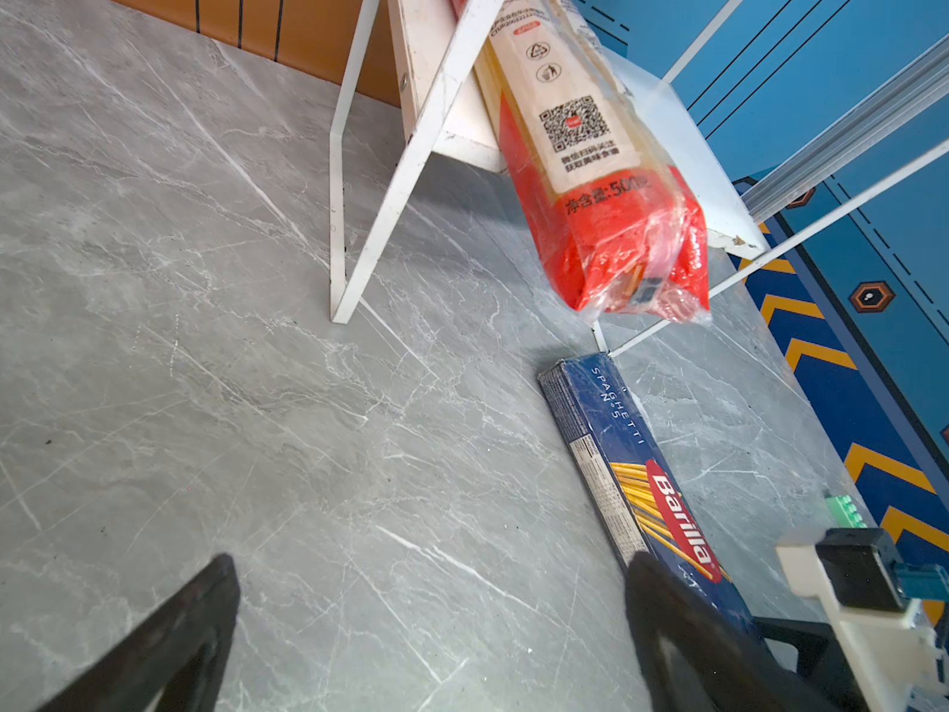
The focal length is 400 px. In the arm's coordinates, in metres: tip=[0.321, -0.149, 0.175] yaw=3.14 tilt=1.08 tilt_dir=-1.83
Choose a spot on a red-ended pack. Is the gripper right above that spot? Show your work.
Red-ended pack: at (616, 221)
Spot straight below the gripper: (302, 602)
Gap right in the image ~ 0.062 m
Gap up in the image ~ 0.110 m
Image right, in the arm's axes = (cos(yaw), sin(yaw)) = (cos(3.14), sin(3.14)) = (-1.000, 0.002)
Image up, in the arm's axes = (-sin(yaw), cos(yaw)) = (-0.002, -1.000)
Move = gap right * image right + gap up * image up = 0.062 * (-1.000, 0.002) + 0.110 * (-0.002, -1.000) = (-0.062, -0.110) m
New position = tip + move = (0.321, -0.149) + (-0.062, -0.110) = (0.259, -0.259) m
Distance to move = sqrt((-0.062)**2 + (-0.110)**2) = 0.126 m
Lined up (within 0.02 m)? 0.126 >= 0.02, so no
